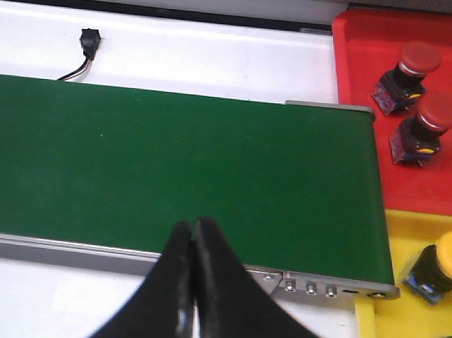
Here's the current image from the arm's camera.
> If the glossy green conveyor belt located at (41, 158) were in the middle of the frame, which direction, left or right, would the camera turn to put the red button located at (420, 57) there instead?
right
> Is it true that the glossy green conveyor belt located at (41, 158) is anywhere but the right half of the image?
yes
